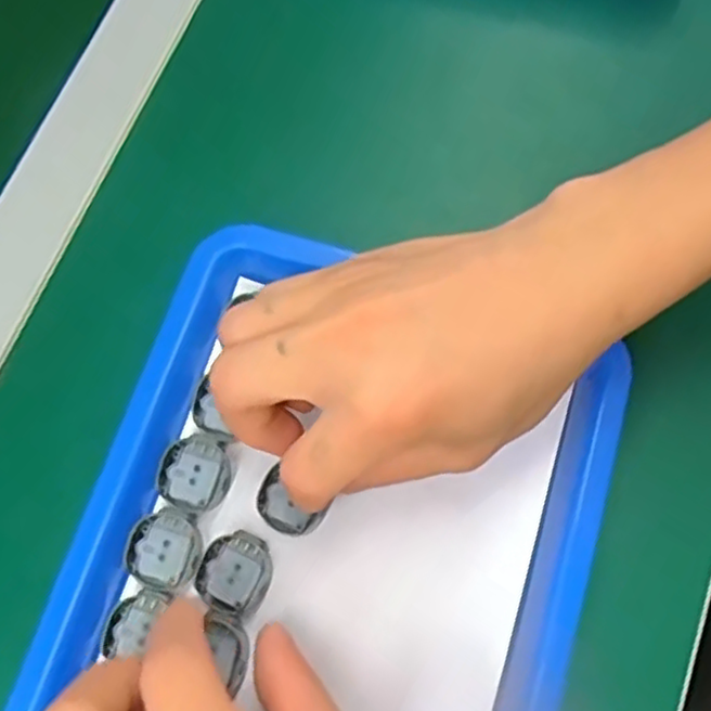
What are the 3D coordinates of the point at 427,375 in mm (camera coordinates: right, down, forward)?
(20, 6, 209)

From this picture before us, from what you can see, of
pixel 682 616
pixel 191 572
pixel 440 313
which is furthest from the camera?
pixel 682 616

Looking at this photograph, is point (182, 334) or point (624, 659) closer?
point (182, 334)

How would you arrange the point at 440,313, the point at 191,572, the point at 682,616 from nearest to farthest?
the point at 440,313 → the point at 191,572 → the point at 682,616

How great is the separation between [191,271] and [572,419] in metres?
0.159

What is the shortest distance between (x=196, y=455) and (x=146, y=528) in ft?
0.106

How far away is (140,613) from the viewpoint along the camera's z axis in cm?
27.0

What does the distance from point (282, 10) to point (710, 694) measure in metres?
0.382

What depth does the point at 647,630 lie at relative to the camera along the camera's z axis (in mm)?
344

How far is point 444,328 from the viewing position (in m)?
0.214

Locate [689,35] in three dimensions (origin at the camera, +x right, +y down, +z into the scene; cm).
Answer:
(16.2, -15.5, 36.0)

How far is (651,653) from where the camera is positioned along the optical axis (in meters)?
0.342

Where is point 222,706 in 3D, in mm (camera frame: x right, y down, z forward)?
(-36, 94, 199)

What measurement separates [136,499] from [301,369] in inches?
4.12

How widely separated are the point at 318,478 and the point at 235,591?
0.248 ft

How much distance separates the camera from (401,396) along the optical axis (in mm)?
208

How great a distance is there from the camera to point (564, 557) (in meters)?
0.272

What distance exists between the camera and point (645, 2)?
1.175 feet

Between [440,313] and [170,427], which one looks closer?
[440,313]

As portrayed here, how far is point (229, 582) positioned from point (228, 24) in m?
0.258

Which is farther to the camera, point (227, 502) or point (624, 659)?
point (624, 659)

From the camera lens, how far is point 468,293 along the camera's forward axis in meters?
0.220

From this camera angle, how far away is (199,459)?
0.939 ft
